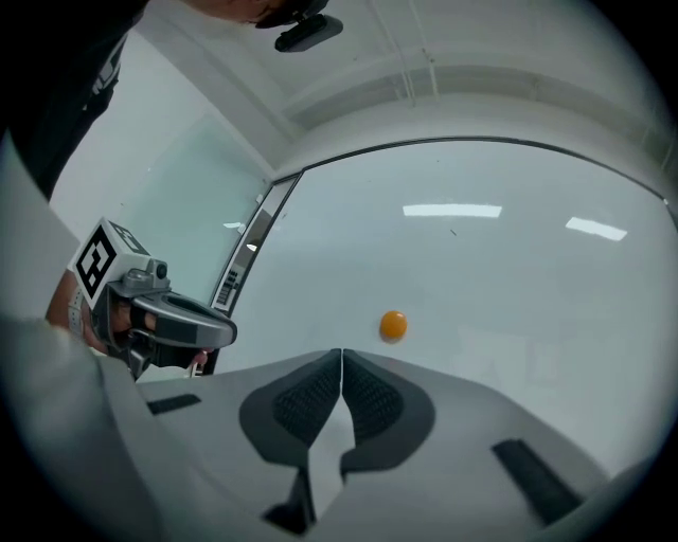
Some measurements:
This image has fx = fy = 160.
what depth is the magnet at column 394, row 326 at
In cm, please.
17.4 centimetres
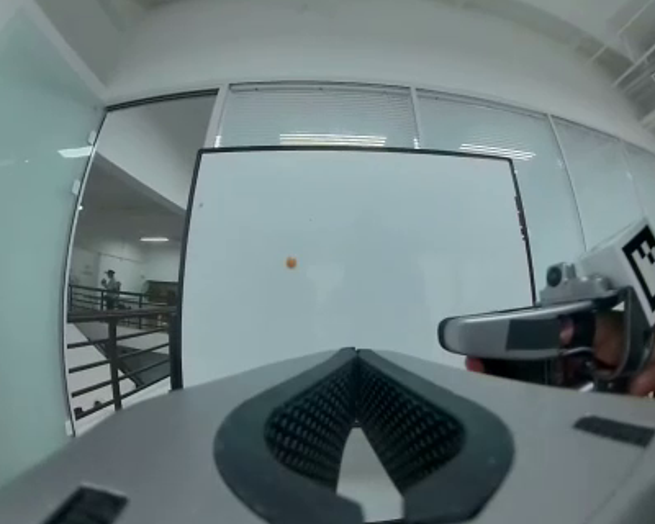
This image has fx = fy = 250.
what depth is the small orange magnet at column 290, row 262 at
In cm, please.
74.8 centimetres
